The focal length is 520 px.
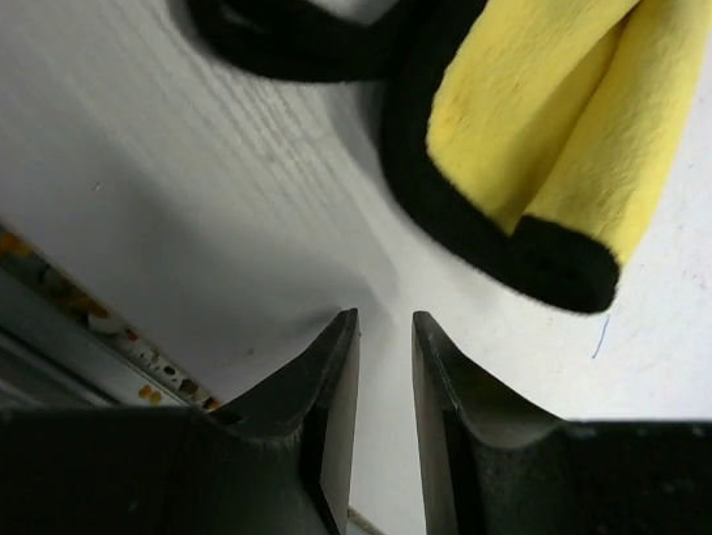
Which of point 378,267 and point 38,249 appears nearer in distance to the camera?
point 38,249

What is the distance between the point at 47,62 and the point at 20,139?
0.016m

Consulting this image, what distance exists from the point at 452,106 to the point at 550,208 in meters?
0.037

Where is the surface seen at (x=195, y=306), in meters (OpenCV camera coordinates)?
(-0.040, 0.010, 0.133)

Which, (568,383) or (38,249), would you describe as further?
(568,383)

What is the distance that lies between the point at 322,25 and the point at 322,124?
0.078 feet

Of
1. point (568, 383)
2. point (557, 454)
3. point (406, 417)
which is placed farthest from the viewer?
point (568, 383)

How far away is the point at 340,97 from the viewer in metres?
0.130

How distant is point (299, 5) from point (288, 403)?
84 mm

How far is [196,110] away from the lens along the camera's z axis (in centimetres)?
11.4

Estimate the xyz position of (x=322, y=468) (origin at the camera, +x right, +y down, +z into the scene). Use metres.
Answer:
(-0.005, 0.033, 0.085)

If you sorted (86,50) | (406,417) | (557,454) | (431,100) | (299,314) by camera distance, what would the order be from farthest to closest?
(406,417) → (299,314) → (431,100) → (86,50) → (557,454)

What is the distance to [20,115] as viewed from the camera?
100 millimetres

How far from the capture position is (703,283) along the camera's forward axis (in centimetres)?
27.9

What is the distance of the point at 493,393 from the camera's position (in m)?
0.088

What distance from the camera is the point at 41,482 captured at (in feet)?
0.106

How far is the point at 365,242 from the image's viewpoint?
151 mm

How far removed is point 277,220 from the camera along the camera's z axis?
5.29 inches

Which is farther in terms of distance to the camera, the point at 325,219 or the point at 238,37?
the point at 325,219

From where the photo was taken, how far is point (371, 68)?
0.124m

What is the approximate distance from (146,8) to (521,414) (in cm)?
10.2

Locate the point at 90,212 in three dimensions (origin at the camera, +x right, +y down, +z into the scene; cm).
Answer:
(-5.6, -1.2, 11.2)
